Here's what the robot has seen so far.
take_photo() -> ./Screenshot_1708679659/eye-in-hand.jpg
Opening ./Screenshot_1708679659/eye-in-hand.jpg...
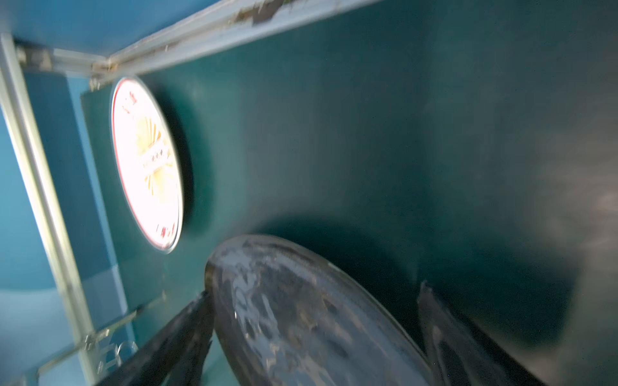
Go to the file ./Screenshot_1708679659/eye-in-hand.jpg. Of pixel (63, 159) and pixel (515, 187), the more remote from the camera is pixel (63, 159).
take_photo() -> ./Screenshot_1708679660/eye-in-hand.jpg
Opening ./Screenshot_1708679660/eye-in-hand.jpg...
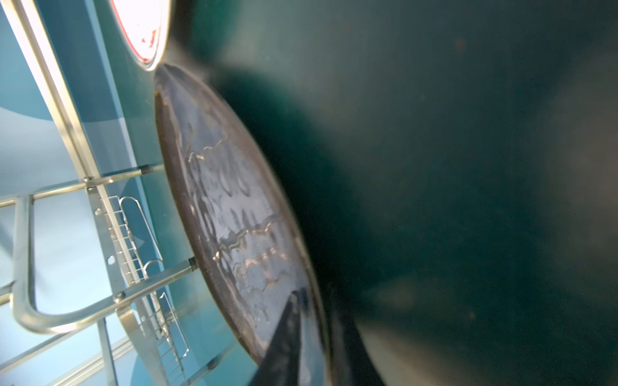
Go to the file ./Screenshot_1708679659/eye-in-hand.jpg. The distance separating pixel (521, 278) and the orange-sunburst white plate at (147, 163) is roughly 0.328 metres.
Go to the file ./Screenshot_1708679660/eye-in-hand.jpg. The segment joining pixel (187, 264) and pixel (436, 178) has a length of 0.305 metres.
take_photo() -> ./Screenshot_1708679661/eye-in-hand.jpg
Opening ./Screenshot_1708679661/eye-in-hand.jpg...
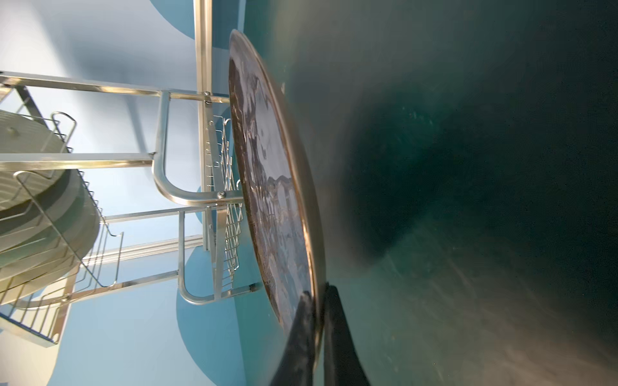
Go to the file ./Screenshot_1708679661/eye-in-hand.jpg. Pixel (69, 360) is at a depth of 0.642 metres.
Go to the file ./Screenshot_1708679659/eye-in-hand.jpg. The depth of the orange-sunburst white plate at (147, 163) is 0.257 metres.
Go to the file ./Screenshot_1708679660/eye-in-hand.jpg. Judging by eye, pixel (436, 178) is 0.054 metres from the camera.
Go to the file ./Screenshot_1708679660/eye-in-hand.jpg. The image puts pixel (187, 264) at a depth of 0.274 metres.
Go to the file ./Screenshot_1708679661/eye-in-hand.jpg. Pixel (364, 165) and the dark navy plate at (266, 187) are 0.070 metres apart.
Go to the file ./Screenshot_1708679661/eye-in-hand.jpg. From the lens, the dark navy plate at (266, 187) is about 0.149 metres away.
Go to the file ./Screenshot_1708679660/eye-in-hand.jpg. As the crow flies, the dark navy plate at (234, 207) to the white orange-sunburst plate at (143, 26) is 0.131 metres.
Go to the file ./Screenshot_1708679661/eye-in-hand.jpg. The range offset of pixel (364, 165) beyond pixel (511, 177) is 0.072 metres.
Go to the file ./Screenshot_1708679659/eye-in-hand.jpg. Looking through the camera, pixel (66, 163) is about 0.408 metres away.
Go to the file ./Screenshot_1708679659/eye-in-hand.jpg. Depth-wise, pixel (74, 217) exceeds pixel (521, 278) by 0.358 metres.
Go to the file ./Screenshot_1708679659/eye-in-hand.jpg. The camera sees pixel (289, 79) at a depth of 0.124 metres.
